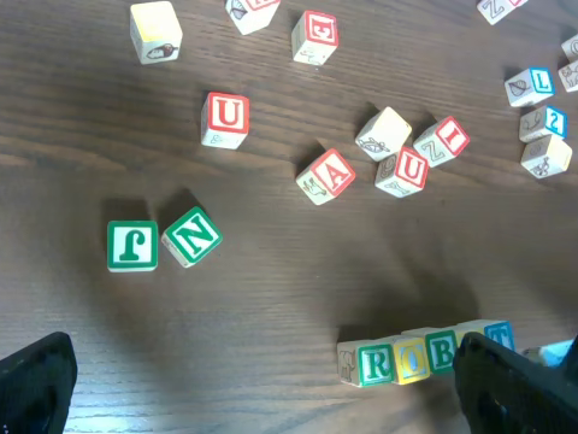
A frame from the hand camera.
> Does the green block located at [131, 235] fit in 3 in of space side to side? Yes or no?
Yes.
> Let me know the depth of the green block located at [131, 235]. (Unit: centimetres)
24.9 cm.
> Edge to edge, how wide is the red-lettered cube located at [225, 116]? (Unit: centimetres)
3.4 cm.
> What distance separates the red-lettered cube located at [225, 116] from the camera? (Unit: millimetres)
287 mm.
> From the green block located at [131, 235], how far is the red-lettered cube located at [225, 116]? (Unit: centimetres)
10.9 cm.
